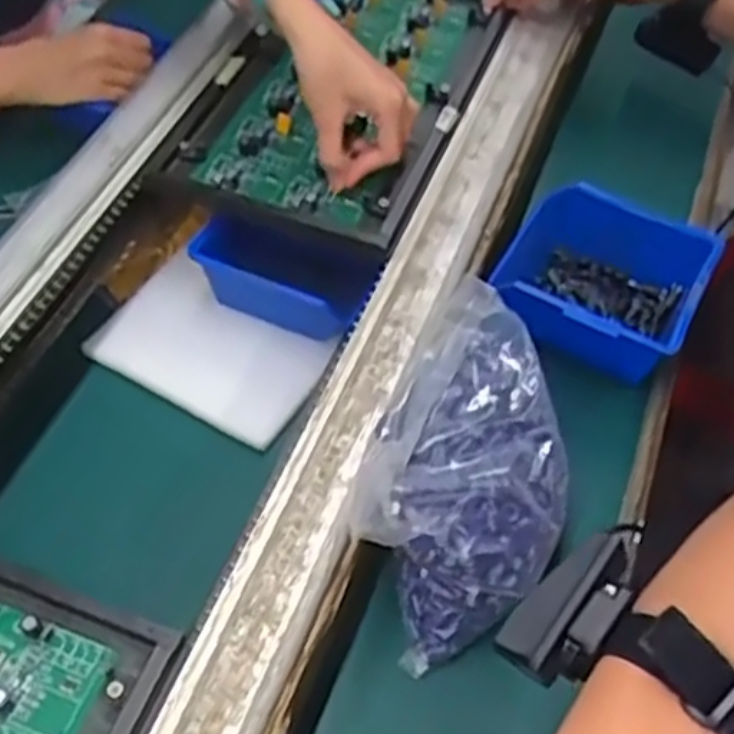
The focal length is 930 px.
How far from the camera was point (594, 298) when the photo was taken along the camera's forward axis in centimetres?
66.9

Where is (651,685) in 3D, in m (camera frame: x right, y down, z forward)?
(0.110, 0.124, 0.362)

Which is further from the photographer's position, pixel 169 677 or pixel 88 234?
pixel 88 234

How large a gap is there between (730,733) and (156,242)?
0.542m

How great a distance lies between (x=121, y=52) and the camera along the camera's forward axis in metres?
0.750

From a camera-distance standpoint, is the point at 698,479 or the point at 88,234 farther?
the point at 698,479

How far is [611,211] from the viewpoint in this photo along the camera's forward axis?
64.6 cm

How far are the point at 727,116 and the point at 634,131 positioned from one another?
81 mm

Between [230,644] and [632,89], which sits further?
[632,89]

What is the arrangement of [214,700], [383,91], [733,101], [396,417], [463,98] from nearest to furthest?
[214,700], [396,417], [383,91], [463,98], [733,101]

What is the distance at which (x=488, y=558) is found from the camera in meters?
0.488

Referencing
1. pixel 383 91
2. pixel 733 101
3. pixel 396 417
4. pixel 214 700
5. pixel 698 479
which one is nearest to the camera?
pixel 214 700

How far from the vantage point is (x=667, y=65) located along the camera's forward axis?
2.570ft

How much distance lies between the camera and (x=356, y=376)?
1.803ft

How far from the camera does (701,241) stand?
62.4 cm

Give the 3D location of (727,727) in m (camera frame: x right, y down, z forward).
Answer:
(0.137, 0.137, 0.355)

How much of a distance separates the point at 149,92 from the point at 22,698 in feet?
1.555

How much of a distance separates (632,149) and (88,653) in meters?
0.657

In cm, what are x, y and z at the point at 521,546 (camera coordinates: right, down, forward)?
(8.3, 9.6, 49.9)

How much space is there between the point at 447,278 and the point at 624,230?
0.466 feet

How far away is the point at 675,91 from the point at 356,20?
28.3cm

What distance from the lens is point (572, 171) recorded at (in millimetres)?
881

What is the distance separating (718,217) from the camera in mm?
973
